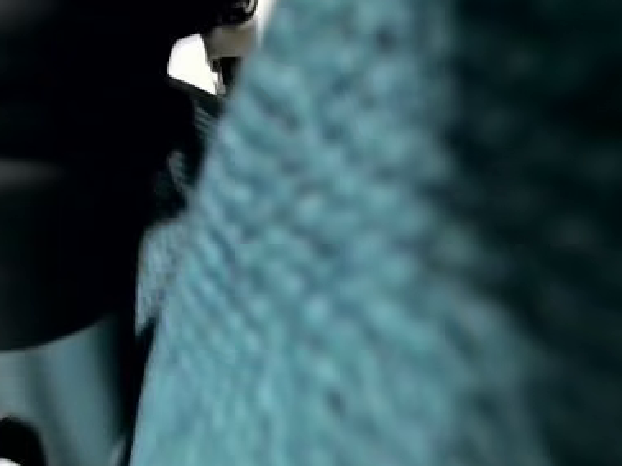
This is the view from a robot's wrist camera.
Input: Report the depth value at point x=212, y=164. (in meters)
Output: 0.060 m
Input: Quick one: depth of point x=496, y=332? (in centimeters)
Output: 4.9 cm
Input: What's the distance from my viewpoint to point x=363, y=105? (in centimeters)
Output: 5.9 cm
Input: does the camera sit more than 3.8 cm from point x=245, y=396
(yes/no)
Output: yes
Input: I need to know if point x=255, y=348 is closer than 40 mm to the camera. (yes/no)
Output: no
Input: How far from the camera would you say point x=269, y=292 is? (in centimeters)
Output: 6.2 cm
